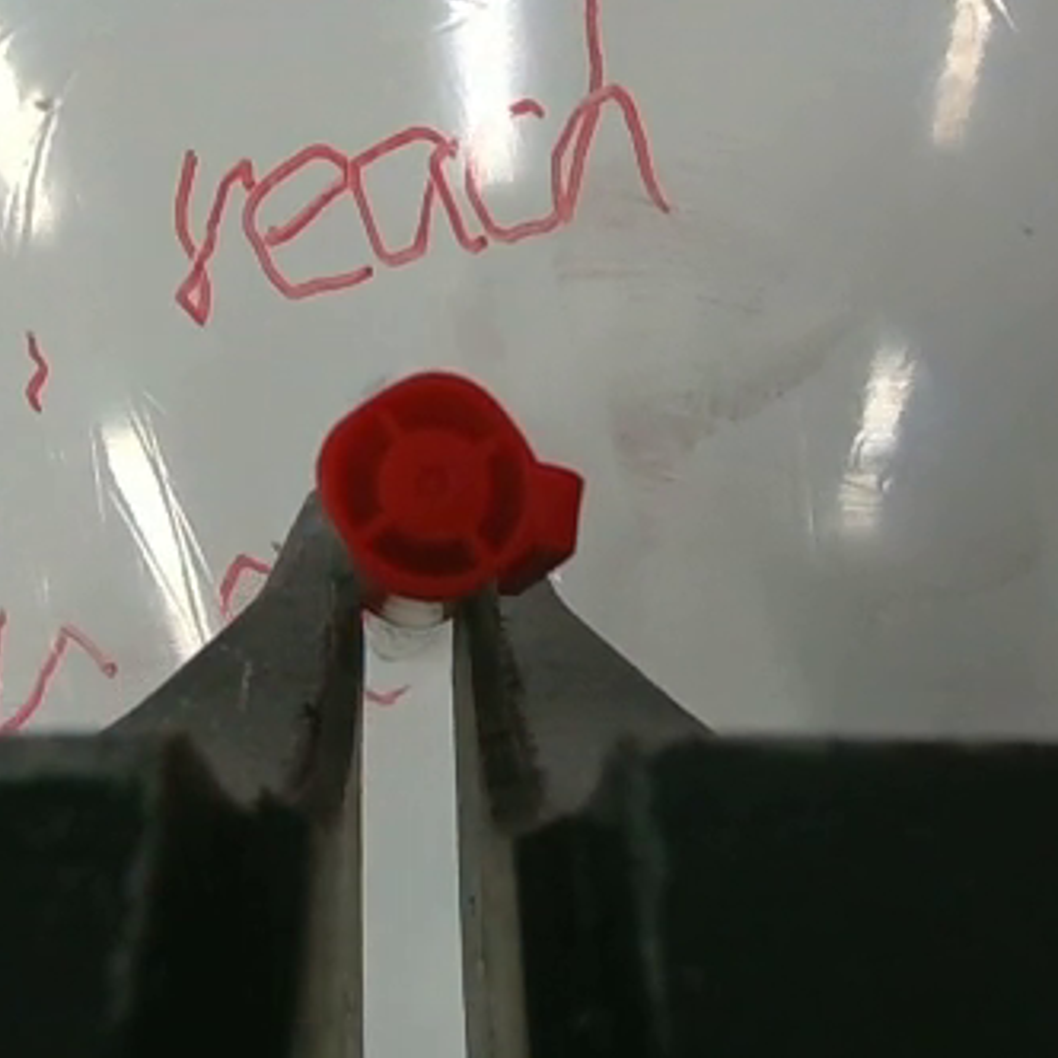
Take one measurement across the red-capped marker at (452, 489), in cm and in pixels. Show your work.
True span ≈ 1.5 cm
Opposite edges: (364, 578), (515, 427)
Span in pixels = √((515 - 364)² + (578 - 427)²) = 214 px
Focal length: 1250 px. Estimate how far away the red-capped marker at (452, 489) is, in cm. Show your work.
Depth = focal length × true span / span in pixels = 1250 × 1.5 / 214 = 8.8 cm
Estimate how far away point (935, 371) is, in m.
0.20
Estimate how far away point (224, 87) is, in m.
0.22
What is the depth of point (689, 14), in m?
0.20
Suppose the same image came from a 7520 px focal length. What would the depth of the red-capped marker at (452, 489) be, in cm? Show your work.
Depth = focal length × true span / span in pixels = 7520 × 1.5 / 214 = 52.7 cm
